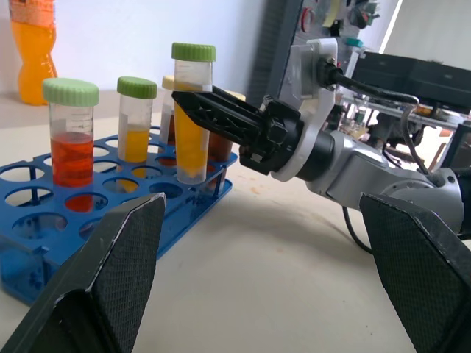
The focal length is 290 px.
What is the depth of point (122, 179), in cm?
24.7
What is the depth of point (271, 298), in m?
0.216
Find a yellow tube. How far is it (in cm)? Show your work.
Position in the image: (137, 110)
Endpoints: (137, 78), (137, 162)
Apparent size = 162 − 78 = 84 px
Physical size ≈ 7.8 cm
Distance from the camera = focal length × physical size ÷ apparent size = 290 × 7.8 ÷ 84 = 26.9 cm
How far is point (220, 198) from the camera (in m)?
0.335
